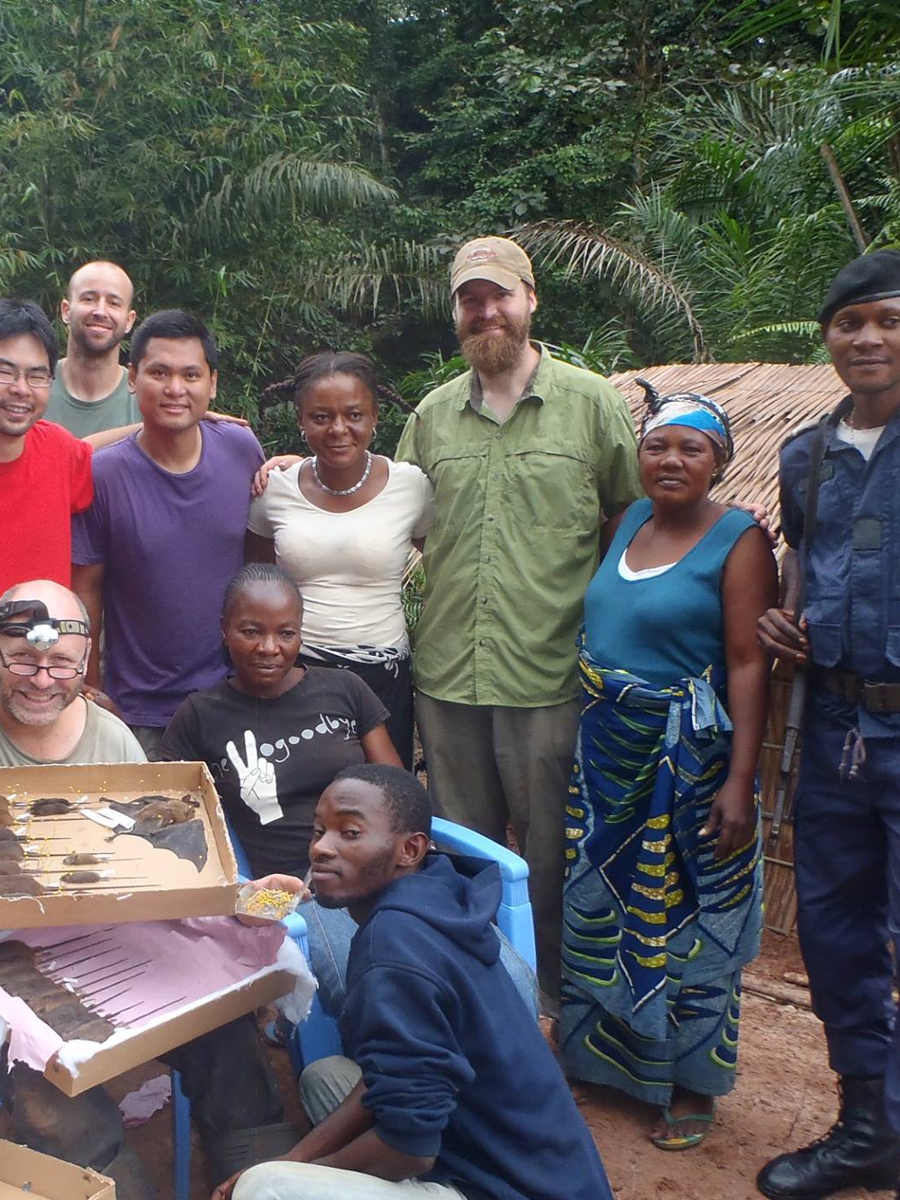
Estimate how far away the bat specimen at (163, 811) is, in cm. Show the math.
Edge pixels: (132, 816), (195, 807)
Actual span ≈ 13.5 cm
Apparent span = √((195 − 132)² + (816 − 807)²) = 64 px
Focal length ≈ 1330 px
Distance from the camera = focal length × actual span ÷ apparent span = 1330 × 13.5 ÷ 64 = 280.5 cm
